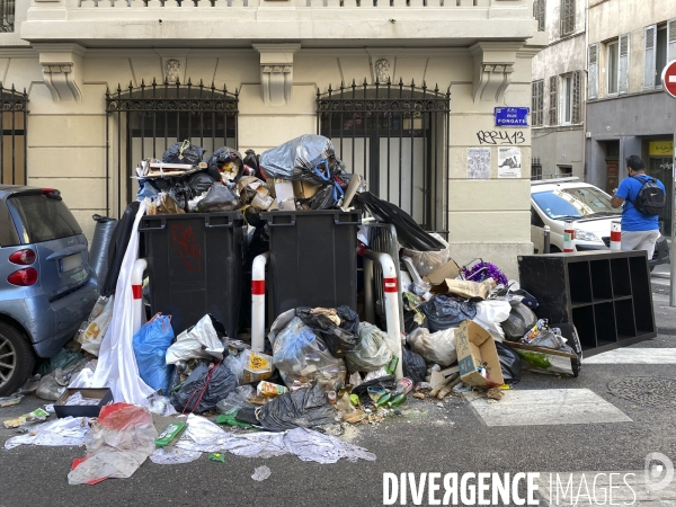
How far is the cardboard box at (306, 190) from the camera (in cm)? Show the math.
Edges: (293, 187), (320, 187)
Actual size ≈ 23.6 cm
Size in pixels = 320 - 293 = 27 px
Focal length ≈ 760 px
Depth = focal length * actual size / size in pixels = 760 * 23.6 / 27 = 664.3 cm
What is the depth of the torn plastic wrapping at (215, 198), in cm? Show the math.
Edges: (197, 204), (239, 204)
Actual size ≈ 34.8 cm
Size in pixels = 239 - 197 = 42 px
Depth = focal length * actual size / size in pixels = 760 * 34.8 / 42 = 629.7 cm
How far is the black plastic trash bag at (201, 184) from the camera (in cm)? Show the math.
Edges: (188, 186), (214, 179)
Actual size ≈ 23.1 cm
Size in pixels = sqrt((214 - 188)^2 + (186 - 179)^2) = 27 px
Depth = focal length * actual size / size in pixels = 760 * 23.1 / 27 = 650.2 cm
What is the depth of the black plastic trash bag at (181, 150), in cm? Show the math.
Edges: (163, 153), (203, 157)
Actual size ≈ 35.7 cm
Size in pixels = sqrt((203 - 163)^2 + (157 - 153)^2) = 40 px
Depth = focal length * actual size / size in pixels = 760 * 35.7 / 40 = 678.3 cm
